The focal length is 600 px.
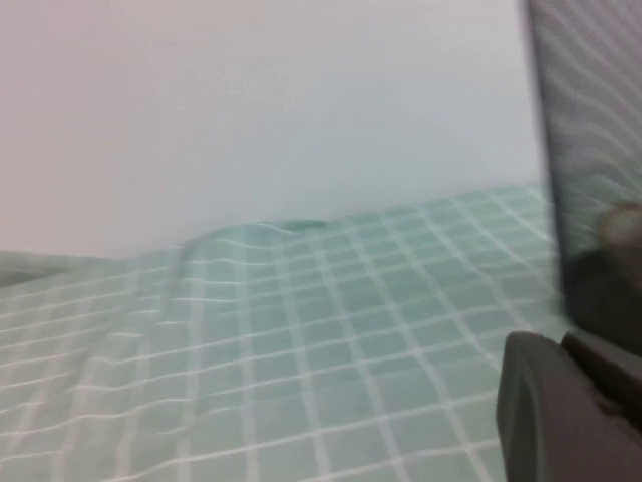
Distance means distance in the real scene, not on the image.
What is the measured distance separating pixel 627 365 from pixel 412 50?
2.280ft

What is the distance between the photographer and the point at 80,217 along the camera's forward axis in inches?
30.66

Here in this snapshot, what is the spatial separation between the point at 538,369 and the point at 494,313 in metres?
0.47

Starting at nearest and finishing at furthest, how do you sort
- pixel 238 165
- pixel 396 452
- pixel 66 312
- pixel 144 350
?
pixel 396 452 → pixel 144 350 → pixel 66 312 → pixel 238 165

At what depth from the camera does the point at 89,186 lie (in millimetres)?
760

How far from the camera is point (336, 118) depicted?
756 millimetres

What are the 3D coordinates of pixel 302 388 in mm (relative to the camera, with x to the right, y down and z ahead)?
(-12, 112, 488)

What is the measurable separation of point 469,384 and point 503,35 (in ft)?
1.55

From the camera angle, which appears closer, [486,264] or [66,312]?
[486,264]

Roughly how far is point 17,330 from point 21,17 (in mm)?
345

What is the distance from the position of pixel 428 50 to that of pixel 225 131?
0.27m

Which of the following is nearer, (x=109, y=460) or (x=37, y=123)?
(x=109, y=460)

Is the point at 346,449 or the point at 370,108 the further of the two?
the point at 370,108

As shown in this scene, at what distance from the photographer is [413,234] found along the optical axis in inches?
28.53

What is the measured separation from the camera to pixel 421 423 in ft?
1.40

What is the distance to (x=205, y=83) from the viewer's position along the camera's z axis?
28.24 inches

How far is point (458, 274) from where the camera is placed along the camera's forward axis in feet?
2.02

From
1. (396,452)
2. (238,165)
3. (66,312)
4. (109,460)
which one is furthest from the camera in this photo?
(238,165)

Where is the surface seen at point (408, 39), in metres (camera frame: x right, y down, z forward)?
(0.109, -0.250, 0.725)

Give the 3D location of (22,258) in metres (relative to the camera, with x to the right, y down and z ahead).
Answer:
(-0.382, 0.012, 0.792)

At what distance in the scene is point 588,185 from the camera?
0.47 meters

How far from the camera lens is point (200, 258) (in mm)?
740

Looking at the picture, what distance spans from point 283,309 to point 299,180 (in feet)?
0.75
